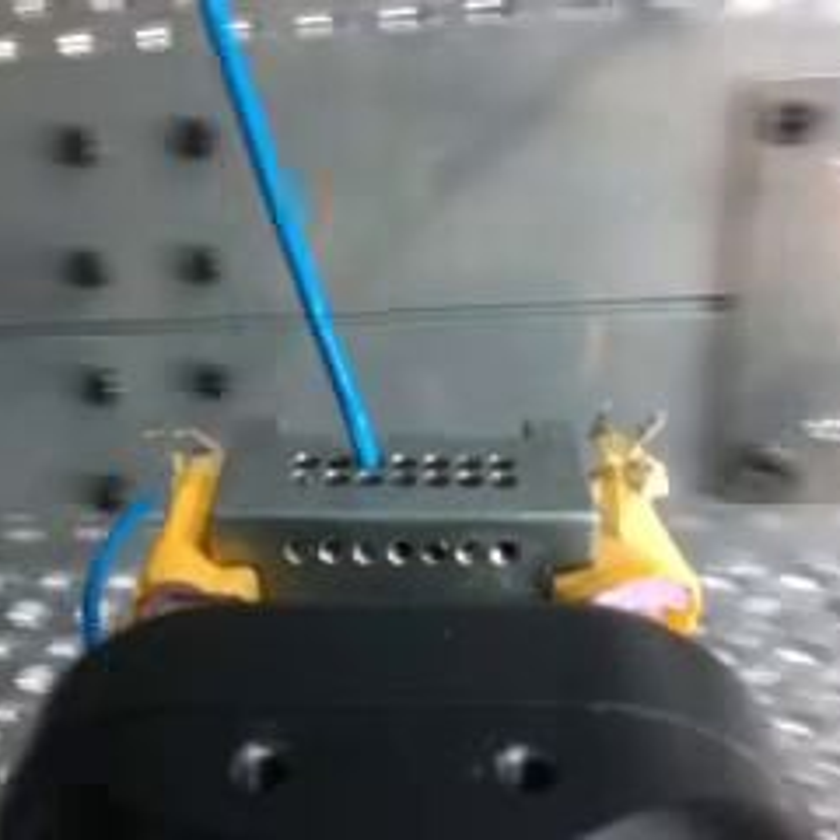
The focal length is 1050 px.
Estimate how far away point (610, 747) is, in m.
0.075
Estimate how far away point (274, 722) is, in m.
0.078
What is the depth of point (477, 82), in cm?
26.7
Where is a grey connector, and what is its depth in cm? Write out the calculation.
Position in the image: (432, 526)
Edges: (218, 522), (592, 508)
Apparent span = sqrt((592 - 218)^2 + (522 - 508)^2) = 374 px
Physical span: about 4.2 cm
Distance = focal length * physical span / apparent span = 1050 * 4.2 / 374 = 11.8 cm
